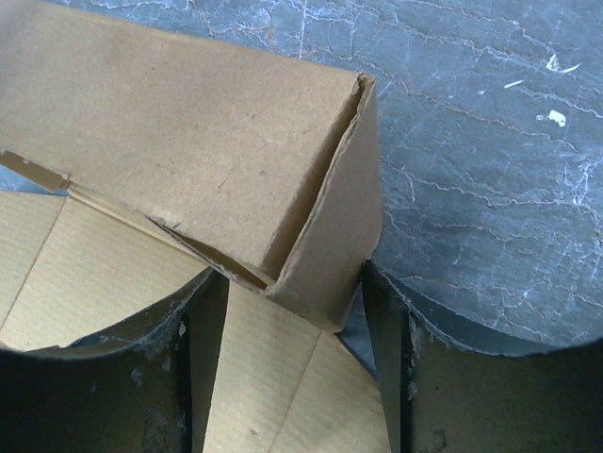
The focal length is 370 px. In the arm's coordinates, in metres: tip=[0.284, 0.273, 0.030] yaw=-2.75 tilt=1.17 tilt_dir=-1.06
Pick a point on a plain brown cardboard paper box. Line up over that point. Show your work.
Plain brown cardboard paper box: at (243, 150)
Going straight down, the gripper lands at: (294, 272)
Error right in the picture: about 0.009 m (measured in the arm's xy plane; from this camera angle, the point appears left of the landing spot)
Error up in the picture: about 0.017 m
Picture right, in the arm's axes = (cos(yaw), sin(yaw)) = (cos(-2.75), sin(-2.75)) = (-0.924, -0.382)
Picture up, in the arm's axes = (-sin(yaw), cos(yaw)) = (0.382, -0.924)
Move = error right * picture right + error up * picture up = 0.009 * (-0.924, -0.382) + 0.017 * (0.382, -0.924) = (-0.002, -0.019) m
New position = tip + move = (0.284, 0.273) + (-0.002, -0.019) = (0.282, 0.254) m
Distance to move = sqrt((-0.002)^2 + (-0.019)^2) = 0.019 m
Lined up before the move (within 0.02 m)? 0.019 < 0.02, so yes
